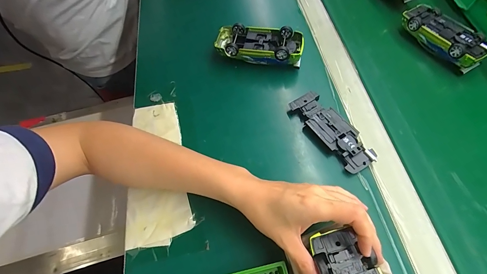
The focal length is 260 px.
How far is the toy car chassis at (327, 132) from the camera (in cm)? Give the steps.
Endpoints: (302, 96), (367, 167)
Actual size ≈ 12.6 cm
Apparent size = sqrt((367 - 302)^2 + (167 - 96)^2) = 96 px
Depth = focal length * actual size / apparent size = 260 * 12.6 / 96 = 34.1 cm
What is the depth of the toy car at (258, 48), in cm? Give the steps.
Endpoints: (215, 40), (303, 49)
Actual size ≈ 13.9 cm
Apparent size = sqrt((303 - 215)^2 + (49 - 40)^2) = 88 px
Depth = focal length * actual size / apparent size = 260 * 13.9 / 88 = 41.1 cm
